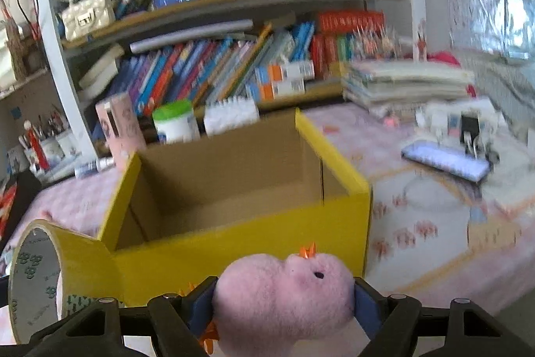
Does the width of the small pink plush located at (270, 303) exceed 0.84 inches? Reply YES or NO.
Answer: YES
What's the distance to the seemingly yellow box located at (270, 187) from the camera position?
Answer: around 17.8 inches
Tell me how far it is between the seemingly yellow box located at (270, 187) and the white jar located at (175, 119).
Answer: around 10.9 inches
